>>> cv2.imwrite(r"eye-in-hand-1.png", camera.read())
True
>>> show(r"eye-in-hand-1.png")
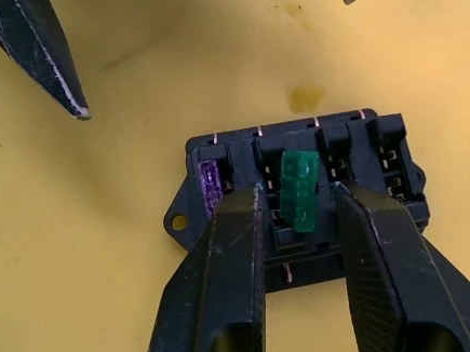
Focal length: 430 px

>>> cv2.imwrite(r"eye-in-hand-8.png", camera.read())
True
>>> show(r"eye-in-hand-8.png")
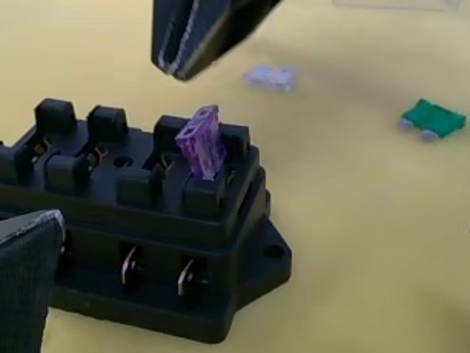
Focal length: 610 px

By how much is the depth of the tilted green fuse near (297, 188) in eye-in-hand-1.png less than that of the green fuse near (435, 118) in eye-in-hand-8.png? 10 cm.
